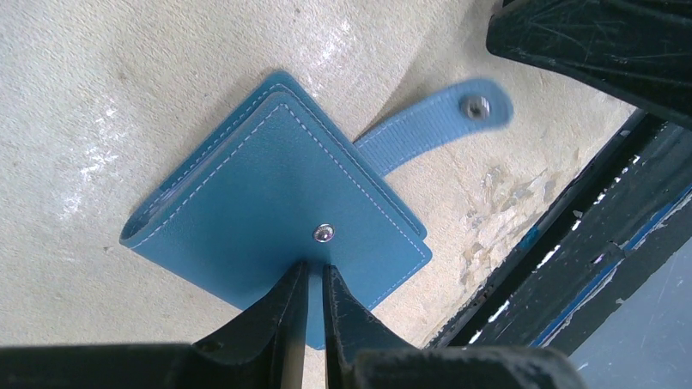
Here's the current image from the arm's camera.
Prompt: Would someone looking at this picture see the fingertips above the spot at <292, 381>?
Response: Yes.

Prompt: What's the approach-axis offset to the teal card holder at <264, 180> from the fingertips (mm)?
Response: 7 mm.

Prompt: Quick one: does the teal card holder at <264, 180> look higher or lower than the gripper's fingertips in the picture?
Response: Higher.

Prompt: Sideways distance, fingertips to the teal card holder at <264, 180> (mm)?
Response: 14 mm left.

